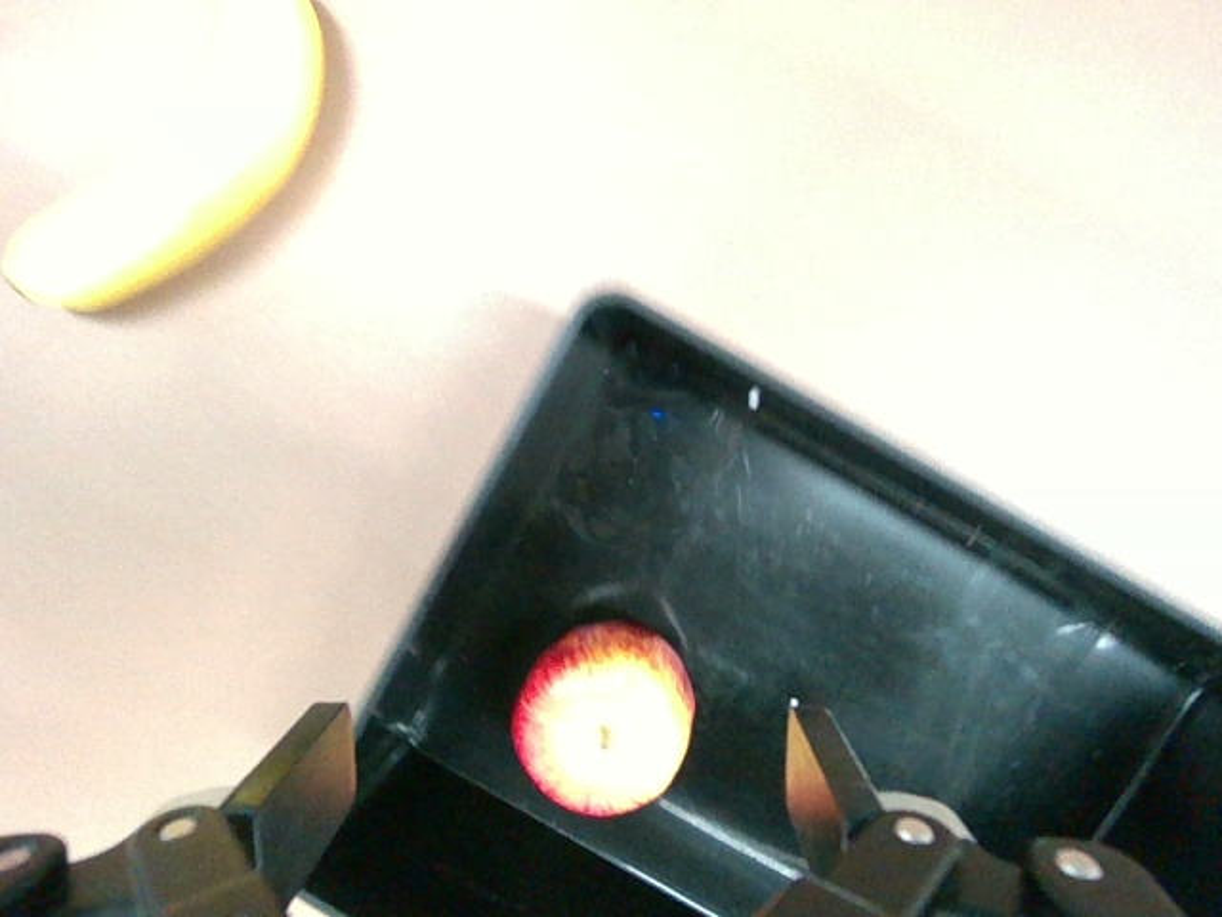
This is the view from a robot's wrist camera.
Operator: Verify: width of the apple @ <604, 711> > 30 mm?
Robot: yes
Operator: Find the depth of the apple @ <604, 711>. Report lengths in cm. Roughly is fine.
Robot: 28 cm
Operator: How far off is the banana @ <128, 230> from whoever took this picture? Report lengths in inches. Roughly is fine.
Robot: 13 in
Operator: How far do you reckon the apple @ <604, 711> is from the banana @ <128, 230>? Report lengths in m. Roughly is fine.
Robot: 0.30 m
